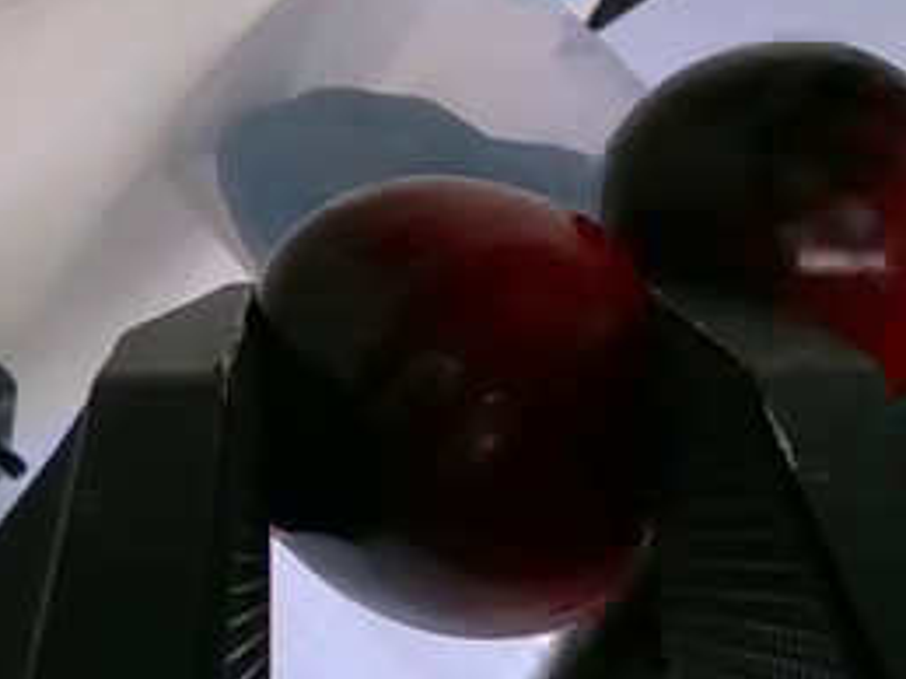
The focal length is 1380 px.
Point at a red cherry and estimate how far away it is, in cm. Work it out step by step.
Pixel: (453, 323)
Endpoints: (453, 183), (453, 631)
Span in pixels = 631 - 183 = 448 px
Physical span ≈ 3.0 cm
Distance from the camera = focal length * physical span / span in pixels = 1380 * 3.0 / 448 = 9.2 cm
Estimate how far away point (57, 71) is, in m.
0.378
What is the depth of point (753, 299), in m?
0.096
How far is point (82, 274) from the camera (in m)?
0.542
